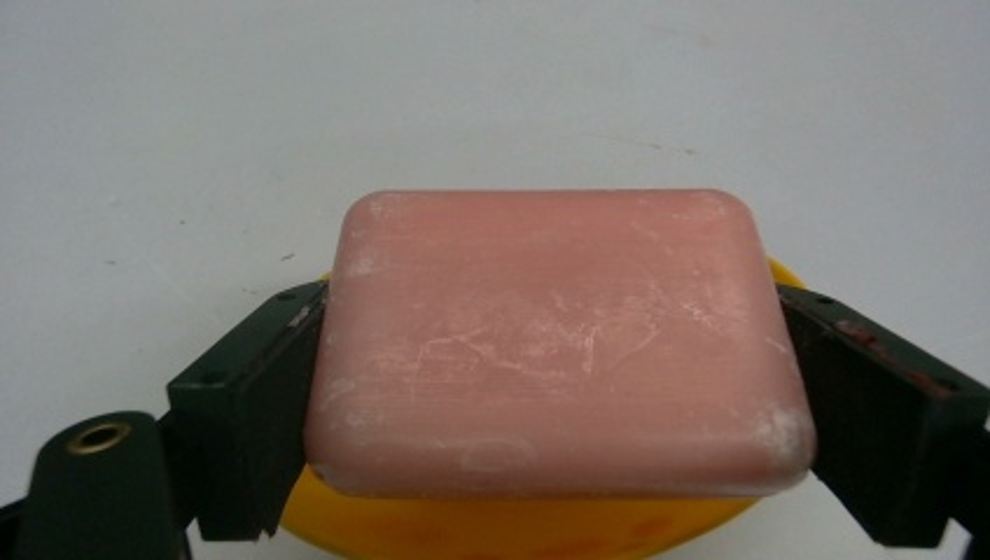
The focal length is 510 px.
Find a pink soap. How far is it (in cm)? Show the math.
Pixel: (559, 355)
Edges: (323, 343), (788, 343)
Size in pixels = 788 − 323 = 465 px
Actual size ≈ 7.1 cm
Distance from the camera = focal length × actual size / size in pixels = 510 × 7.1 / 465 = 7.8 cm
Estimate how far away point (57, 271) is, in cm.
17.3
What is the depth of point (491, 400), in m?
0.07
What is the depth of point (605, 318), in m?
0.08
